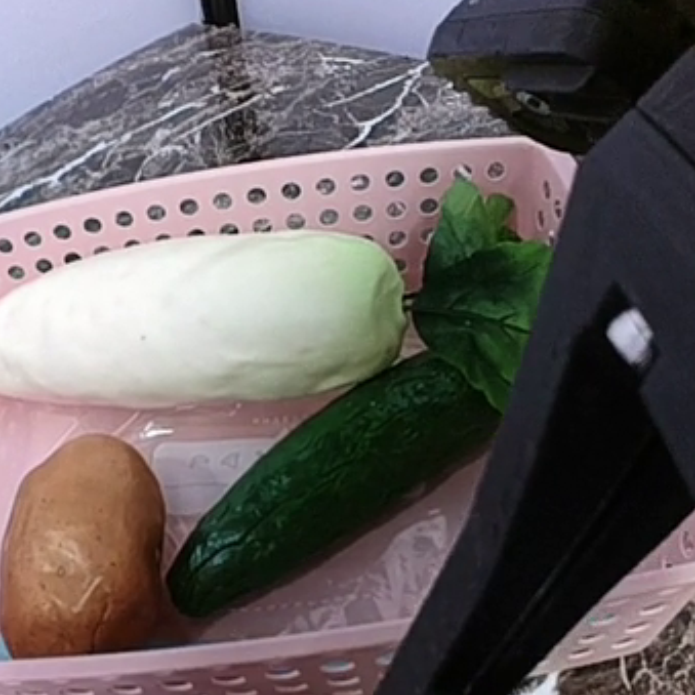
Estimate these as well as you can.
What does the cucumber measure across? 4.1 cm, roughly.
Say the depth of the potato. I'd estimate 19.7 cm.
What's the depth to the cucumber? It's about 24.7 cm away.
